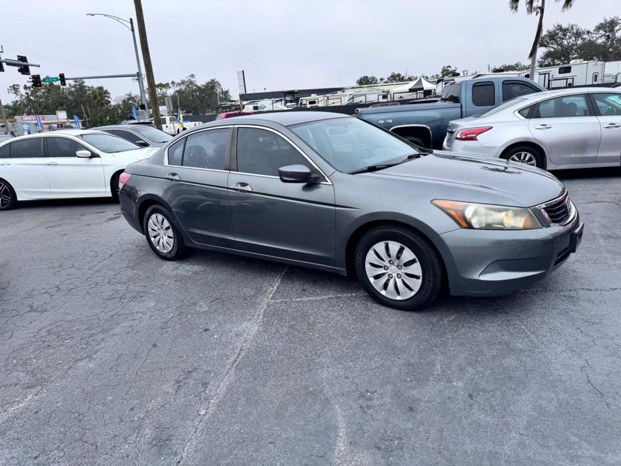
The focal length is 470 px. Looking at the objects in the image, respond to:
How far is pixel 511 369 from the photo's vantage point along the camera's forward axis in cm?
300

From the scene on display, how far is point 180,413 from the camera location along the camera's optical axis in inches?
112

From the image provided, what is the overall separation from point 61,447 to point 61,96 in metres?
86.3

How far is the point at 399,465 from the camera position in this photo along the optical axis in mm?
2326

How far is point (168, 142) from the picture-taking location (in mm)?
5574

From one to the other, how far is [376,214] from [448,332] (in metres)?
1.04

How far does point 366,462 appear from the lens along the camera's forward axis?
236cm

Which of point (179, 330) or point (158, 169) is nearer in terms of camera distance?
point (179, 330)

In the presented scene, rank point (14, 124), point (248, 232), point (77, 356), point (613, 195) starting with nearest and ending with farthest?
point (77, 356) → point (248, 232) → point (613, 195) → point (14, 124)

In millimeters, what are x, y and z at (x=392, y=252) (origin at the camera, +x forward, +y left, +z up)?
(3732, -649, -152)

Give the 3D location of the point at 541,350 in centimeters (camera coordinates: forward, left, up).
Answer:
(318, -157, -79)

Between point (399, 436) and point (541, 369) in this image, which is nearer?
point (399, 436)

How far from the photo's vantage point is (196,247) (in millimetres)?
5199

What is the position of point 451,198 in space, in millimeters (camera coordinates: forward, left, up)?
(3510, -1054, 259)

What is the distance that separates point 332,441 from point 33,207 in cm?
1005

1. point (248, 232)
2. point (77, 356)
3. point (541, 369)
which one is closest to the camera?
point (541, 369)

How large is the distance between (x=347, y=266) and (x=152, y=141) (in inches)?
374

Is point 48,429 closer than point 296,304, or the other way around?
point 48,429

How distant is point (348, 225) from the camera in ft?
12.7

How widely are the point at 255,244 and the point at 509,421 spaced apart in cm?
274

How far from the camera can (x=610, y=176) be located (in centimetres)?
806

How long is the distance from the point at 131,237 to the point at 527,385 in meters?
5.69

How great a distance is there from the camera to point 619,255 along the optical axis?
4.62 meters
